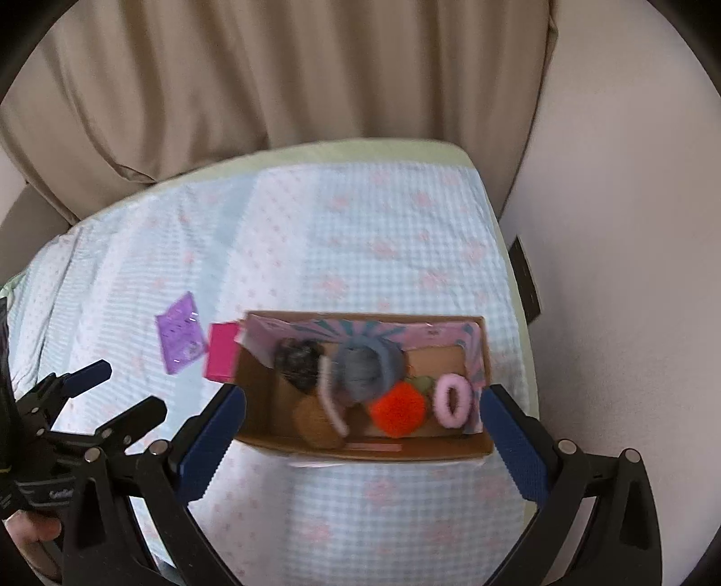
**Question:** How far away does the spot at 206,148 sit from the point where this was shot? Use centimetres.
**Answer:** I'd say 68.6 centimetres.

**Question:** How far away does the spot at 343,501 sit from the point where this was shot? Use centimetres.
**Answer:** I'd say 29.9 centimetres.

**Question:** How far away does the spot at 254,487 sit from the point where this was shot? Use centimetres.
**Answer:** I'd say 31.6 centimetres.

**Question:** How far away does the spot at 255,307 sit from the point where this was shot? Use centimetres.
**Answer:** I'd say 46.0 centimetres.

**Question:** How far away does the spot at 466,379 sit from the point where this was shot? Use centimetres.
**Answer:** I'd say 33.0 centimetres.

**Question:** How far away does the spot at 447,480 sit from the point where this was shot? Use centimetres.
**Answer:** I'd say 29.8 centimetres.

